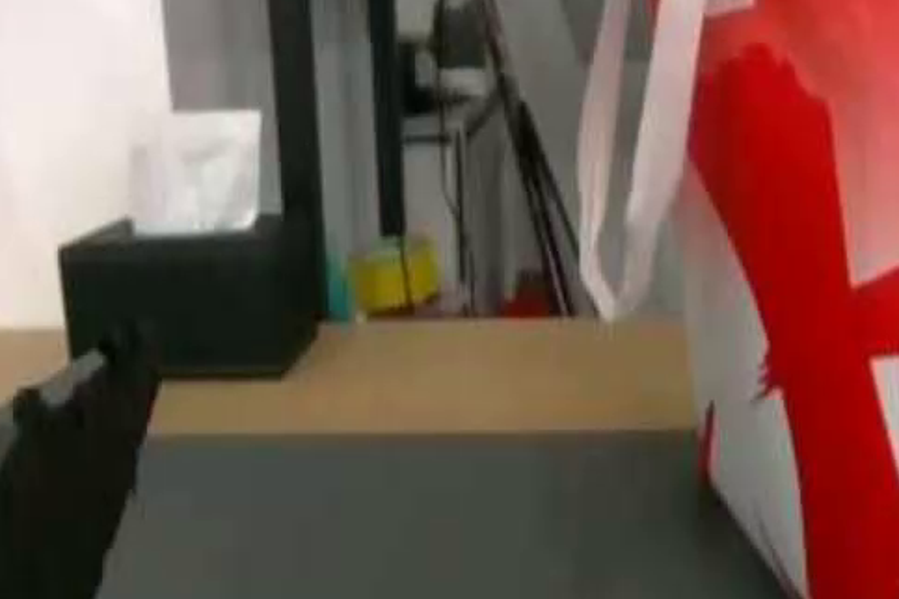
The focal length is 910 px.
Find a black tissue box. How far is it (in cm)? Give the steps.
Pixel: (228, 306)
Opposite edges: (64, 303), (320, 293)
Apparent size = √((320 - 64)² + (303 - 293)²) = 256 px
True size ≈ 22.9 cm
Distance from the camera = focal length × true size / apparent size = 910 × 22.9 / 256 = 81.4 cm
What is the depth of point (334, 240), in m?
1.259
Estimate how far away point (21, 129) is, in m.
0.950
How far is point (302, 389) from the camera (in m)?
0.754
